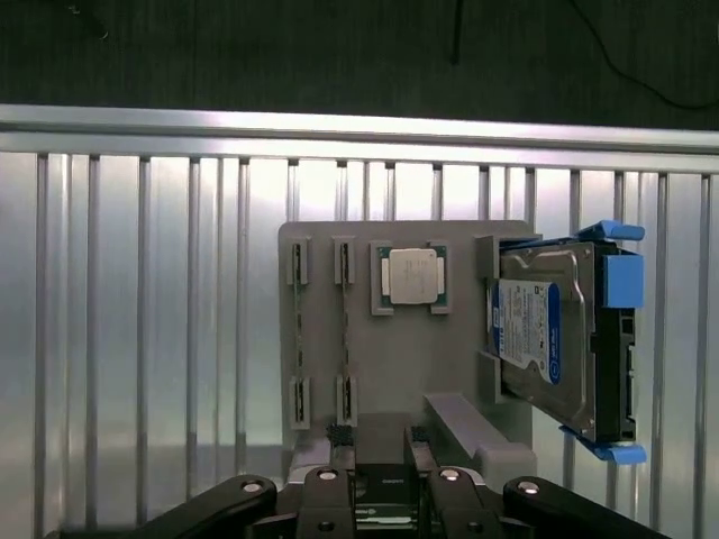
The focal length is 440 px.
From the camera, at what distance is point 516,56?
127.0cm

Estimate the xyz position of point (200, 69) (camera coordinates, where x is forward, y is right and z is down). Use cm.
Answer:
(119.6, -43.1, -56.1)

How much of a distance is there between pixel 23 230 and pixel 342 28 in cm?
111.9

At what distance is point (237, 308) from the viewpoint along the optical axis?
0.360m

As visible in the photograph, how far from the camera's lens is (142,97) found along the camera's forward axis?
3.877 feet

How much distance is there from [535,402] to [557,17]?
1.393 metres

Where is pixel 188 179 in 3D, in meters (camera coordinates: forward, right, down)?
(0.359, -0.139, -0.078)

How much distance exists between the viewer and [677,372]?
38.6 cm

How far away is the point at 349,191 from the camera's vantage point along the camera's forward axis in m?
0.366

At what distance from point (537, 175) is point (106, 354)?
0.386m

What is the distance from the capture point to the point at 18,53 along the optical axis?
116.6 cm

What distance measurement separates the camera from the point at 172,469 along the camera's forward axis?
35.7 cm

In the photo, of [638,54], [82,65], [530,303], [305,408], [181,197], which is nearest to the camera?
[530,303]

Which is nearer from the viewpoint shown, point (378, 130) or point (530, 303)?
point (530, 303)

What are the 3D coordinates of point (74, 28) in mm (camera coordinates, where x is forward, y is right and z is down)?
(1177, -764, -663)

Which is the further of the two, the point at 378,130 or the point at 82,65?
the point at 82,65

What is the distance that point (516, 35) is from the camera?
1.272 m

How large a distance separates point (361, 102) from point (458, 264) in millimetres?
988

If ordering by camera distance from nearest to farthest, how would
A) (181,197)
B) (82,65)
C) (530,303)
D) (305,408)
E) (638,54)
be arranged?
(530,303)
(305,408)
(181,197)
(82,65)
(638,54)

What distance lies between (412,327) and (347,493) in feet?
0.871

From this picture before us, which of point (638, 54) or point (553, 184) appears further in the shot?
point (638, 54)

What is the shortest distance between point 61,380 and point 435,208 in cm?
33.4

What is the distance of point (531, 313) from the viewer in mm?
279
